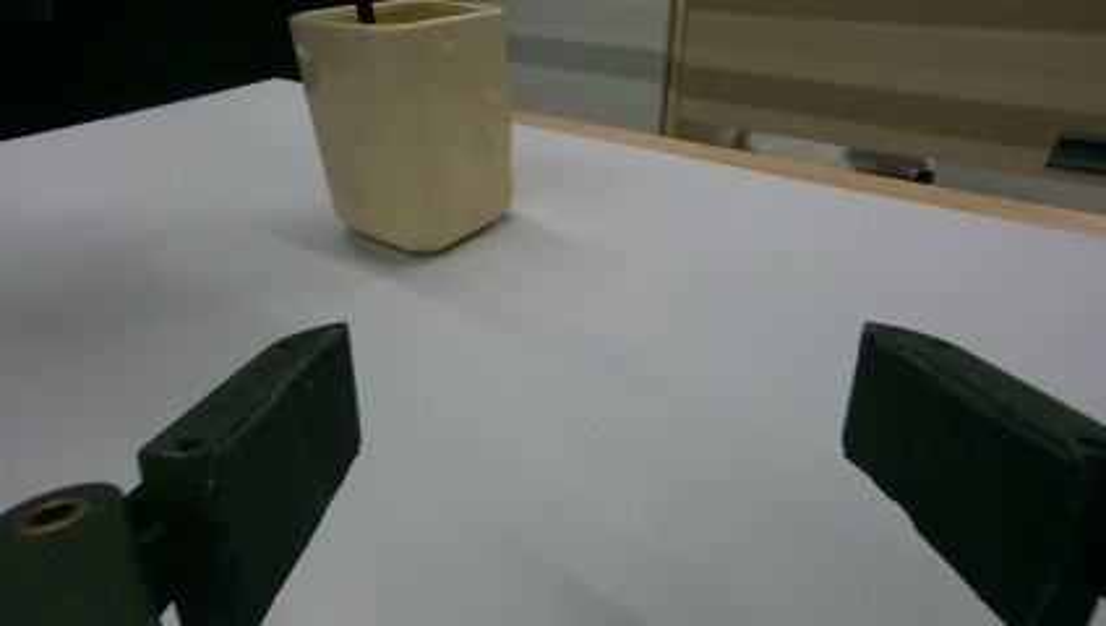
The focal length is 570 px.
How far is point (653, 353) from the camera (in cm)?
22.8
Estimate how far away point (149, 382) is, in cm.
21.8
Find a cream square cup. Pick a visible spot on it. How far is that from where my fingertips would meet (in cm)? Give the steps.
Where the fingertips would meet: at (596, 345), depth ≈ 11.2 cm
Cream square cup: at (405, 74), depth ≈ 23.8 cm
Forward = object depth − fingertip depth = 23.8 − 11.2 = 12.6 cm
Right of the fingertips ≈ -7.1 cm
Down from the fingertips ≈ -10.7 cm
Straight-line distance = √(forward² + right² + down²) = √(12.6² + (-7.1)² + (-10.7)²) = 18.0 cm
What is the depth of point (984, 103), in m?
1.108
